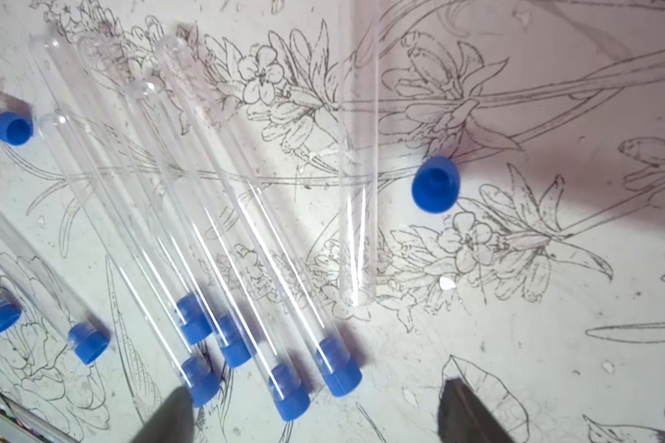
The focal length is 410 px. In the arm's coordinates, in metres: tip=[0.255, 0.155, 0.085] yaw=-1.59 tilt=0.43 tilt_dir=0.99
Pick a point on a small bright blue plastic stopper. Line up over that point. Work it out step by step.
Small bright blue plastic stopper: at (435, 182)
Spot straight below the gripper: (391, 267)
Error right in the picture: about 0.016 m
Error up in the picture: about 0.039 m
Picture right, in the arm's axes = (cos(yaw), sin(yaw)) = (cos(-1.59), sin(-1.59)) = (-0.019, -1.000)
Picture up, in the arm's axes = (-sin(yaw), cos(yaw)) = (1.000, -0.019)
Move = error right * picture right + error up * picture up = 0.016 * (-0.019, -1.000) + 0.039 * (1.000, -0.019) = (0.039, -0.017) m
Target = tip + move = (0.255, 0.155) + (0.039, -0.017) = (0.294, 0.138) m
Distance to move = sqrt(0.039^2 + (-0.017)^2) = 0.043 m
Lined up before moving (within 0.02 m)? 0.043 >= 0.02, so no
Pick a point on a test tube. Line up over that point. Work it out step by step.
Test tube: at (181, 71)
Spot straight below the gripper: (391, 267)
Error right in the picture: about -0.095 m
Error up in the picture: about 0.071 m
Picture right, in the arm's axes = (cos(yaw), sin(yaw)) = (cos(-1.59), sin(-1.59)) = (-0.019, -1.000)
Picture up, in the arm's axes = (-sin(yaw), cos(yaw)) = (1.000, -0.019)
Move = error right * picture right + error up * picture up = -0.095 * (-0.019, -1.000) + 0.071 * (1.000, -0.019) = (0.073, 0.094) m
Target = tip + move = (0.255, 0.155) + (0.073, 0.094) = (0.328, 0.249) m
Distance to move = sqrt(0.073^2 + 0.094^2) = 0.119 m
Lined up before moving (within 0.02 m)? 0.119 >= 0.02, so no
